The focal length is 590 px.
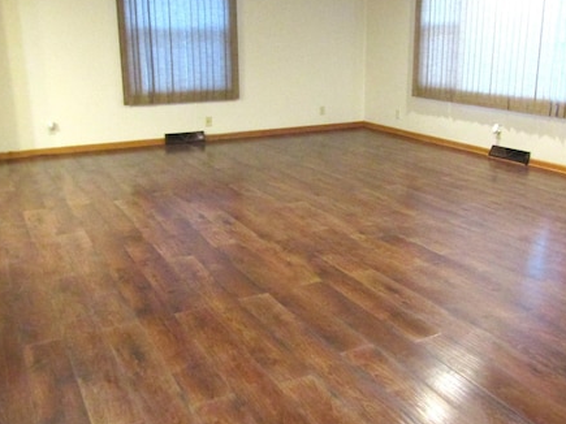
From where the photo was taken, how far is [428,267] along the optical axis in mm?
3219

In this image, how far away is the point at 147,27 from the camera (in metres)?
6.31

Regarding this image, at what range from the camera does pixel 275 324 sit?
261 centimetres

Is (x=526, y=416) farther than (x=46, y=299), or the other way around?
(x=46, y=299)

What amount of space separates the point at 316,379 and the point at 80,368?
0.90 m

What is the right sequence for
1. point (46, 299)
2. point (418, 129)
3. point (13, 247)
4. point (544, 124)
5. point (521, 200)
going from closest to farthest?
point (46, 299)
point (13, 247)
point (521, 200)
point (544, 124)
point (418, 129)

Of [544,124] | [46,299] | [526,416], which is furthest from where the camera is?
[544,124]

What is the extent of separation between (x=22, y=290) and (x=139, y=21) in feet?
13.4

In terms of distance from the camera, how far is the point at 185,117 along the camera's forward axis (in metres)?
6.81

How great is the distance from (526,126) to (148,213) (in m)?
3.70

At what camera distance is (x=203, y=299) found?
2858mm

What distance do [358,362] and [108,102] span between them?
496 cm

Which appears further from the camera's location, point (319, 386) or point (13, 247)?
point (13, 247)

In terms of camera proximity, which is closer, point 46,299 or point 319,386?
point 319,386

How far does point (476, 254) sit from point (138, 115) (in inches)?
173

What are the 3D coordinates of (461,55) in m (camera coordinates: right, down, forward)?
(1.90, -1.67, 6.17)

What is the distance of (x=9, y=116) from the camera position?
6.01 m

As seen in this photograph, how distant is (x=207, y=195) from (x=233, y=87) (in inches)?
103

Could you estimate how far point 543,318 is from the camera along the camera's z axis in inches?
104

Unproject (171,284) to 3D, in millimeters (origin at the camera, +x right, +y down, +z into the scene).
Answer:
(-568, 365, 3041)

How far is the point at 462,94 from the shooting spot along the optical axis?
6243 mm

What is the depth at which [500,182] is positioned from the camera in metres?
5.03

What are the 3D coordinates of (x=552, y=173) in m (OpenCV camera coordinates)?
(2.47, -0.35, 5.35)
